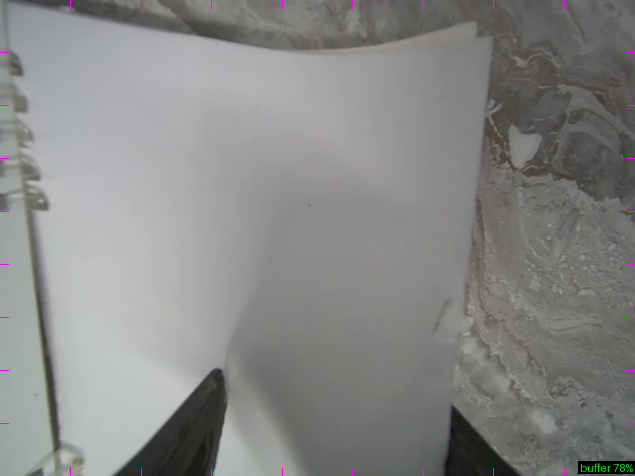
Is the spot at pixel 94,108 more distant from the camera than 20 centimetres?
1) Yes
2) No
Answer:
2) No
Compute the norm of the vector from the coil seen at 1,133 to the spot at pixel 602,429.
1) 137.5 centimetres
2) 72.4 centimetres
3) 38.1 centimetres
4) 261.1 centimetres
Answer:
3) 38.1 centimetres
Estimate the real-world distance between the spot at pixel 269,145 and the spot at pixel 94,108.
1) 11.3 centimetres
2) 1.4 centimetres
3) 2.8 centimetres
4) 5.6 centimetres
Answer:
4) 5.6 centimetres
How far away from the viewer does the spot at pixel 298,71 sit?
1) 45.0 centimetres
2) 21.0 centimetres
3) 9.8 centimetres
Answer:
3) 9.8 centimetres
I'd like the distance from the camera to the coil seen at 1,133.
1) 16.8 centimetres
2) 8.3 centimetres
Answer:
2) 8.3 centimetres
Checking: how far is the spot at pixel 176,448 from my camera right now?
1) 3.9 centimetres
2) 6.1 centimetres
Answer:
2) 6.1 centimetres
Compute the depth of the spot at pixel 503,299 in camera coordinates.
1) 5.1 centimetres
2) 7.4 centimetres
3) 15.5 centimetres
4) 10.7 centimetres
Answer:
3) 15.5 centimetres
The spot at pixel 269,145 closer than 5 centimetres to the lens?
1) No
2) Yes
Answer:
1) No
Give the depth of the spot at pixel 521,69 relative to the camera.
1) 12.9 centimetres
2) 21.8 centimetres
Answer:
1) 12.9 centimetres
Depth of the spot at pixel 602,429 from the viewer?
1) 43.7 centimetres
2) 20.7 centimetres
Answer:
2) 20.7 centimetres
